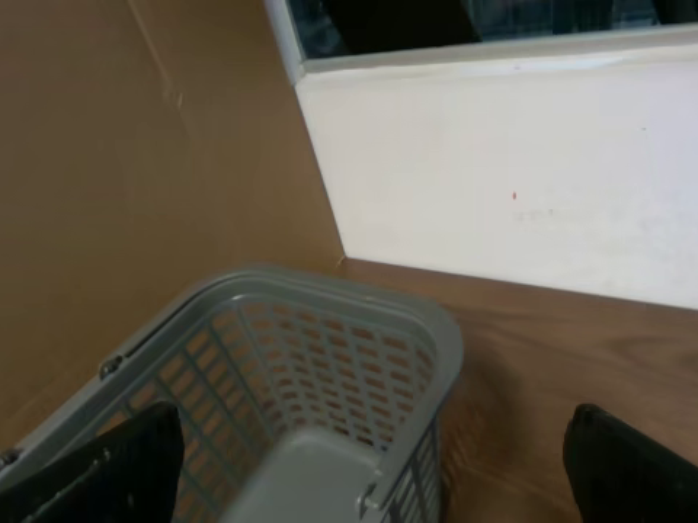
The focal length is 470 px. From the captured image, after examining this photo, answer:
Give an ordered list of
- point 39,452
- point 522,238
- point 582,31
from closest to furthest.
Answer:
point 39,452
point 582,31
point 522,238

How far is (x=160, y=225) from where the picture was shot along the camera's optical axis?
1.979ft

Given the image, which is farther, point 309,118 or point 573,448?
point 309,118

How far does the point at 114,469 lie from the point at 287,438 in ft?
1.834

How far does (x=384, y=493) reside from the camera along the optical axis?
10.78 inches

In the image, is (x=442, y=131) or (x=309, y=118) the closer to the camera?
(x=442, y=131)

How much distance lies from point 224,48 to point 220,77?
40mm

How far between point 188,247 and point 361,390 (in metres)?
0.311

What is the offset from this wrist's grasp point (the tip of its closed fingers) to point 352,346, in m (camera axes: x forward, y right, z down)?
(0.367, 0.001, 0.049)

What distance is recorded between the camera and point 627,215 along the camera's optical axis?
2.055 ft

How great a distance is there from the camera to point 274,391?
57.6cm

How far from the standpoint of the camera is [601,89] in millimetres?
553

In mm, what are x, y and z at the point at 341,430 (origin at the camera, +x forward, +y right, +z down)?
(582, -9, 209)

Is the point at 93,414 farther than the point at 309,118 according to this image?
No

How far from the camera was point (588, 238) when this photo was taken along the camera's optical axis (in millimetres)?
676

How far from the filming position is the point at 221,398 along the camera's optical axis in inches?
20.68

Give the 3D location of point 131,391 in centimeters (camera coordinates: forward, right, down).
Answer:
(44.2, -20.0, 12.0)

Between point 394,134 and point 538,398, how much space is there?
0.441 metres

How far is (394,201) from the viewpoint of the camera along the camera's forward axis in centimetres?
82.5

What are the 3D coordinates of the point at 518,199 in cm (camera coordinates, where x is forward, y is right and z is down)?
(69.8, 25.5, -9.3)

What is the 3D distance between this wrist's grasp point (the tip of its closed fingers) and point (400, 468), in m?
0.209

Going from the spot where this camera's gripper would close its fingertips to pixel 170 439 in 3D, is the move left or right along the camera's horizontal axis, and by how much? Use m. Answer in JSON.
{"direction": "left", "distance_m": 0.041}

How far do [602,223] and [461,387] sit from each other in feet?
1.003

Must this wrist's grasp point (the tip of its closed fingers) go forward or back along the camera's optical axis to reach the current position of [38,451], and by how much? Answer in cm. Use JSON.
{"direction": "forward", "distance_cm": 28.8}

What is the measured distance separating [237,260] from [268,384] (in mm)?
226

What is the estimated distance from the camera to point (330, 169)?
2.814ft

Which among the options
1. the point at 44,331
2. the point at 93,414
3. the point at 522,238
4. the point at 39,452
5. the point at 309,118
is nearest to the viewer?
the point at 39,452
